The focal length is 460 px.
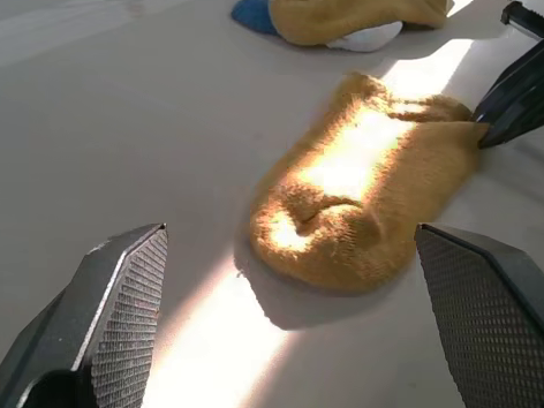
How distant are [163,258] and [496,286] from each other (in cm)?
7.3

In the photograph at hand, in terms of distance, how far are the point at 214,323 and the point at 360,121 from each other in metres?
0.149

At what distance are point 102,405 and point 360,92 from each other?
0.800ft

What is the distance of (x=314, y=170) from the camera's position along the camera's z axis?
0.715 ft

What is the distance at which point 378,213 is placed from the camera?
19.8cm

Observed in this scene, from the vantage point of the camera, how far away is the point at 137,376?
0.078 meters

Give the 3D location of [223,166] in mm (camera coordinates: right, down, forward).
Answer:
(-23, -18, 215)

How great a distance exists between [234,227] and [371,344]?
70 millimetres

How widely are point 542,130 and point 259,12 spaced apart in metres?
0.201

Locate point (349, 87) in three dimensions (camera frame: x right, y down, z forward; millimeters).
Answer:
(47, -71, 278)

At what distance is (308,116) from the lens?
0.254 m

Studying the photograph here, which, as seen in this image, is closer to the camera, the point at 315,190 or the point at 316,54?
the point at 315,190

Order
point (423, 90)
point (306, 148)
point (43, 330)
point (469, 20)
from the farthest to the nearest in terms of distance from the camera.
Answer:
point (469, 20)
point (423, 90)
point (306, 148)
point (43, 330)

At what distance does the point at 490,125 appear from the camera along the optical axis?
25.0 centimetres

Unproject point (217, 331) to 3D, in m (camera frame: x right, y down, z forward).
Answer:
(-0.018, 0.043, 0.153)

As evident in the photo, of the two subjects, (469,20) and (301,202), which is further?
(469,20)

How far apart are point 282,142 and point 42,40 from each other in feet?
0.585

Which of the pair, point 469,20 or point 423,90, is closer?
point 423,90

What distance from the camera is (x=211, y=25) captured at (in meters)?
0.329

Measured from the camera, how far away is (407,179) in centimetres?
22.1

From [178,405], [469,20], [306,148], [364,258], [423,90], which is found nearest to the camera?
[178,405]

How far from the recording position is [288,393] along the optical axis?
0.140 meters

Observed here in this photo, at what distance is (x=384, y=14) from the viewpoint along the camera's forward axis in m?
0.329
